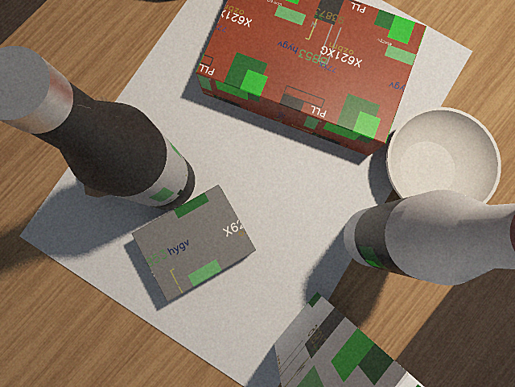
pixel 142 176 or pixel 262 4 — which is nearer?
pixel 142 176

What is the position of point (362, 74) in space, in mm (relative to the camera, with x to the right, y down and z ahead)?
(99, -112, 325)

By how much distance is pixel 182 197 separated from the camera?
33.2 centimetres

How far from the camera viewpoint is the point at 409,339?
0.344m

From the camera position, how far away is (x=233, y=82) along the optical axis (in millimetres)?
323

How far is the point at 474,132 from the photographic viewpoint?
34.1 centimetres

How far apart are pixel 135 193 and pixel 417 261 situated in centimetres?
18.8

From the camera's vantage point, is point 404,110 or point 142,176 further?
point 404,110

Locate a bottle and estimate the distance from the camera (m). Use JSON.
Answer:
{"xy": [92, 133], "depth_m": 0.170}

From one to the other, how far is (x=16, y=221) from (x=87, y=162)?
0.235 m

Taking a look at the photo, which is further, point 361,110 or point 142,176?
point 361,110

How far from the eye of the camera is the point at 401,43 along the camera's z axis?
32.9 cm

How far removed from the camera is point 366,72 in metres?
0.325

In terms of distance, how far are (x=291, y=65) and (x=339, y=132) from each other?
78 mm

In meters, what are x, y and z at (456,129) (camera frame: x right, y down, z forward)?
(0.203, -0.065, 0.350)

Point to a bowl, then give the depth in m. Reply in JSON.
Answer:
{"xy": [443, 155], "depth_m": 0.361}

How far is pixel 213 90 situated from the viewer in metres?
0.352

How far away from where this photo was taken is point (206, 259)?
0.316 m

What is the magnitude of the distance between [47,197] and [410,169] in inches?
14.98
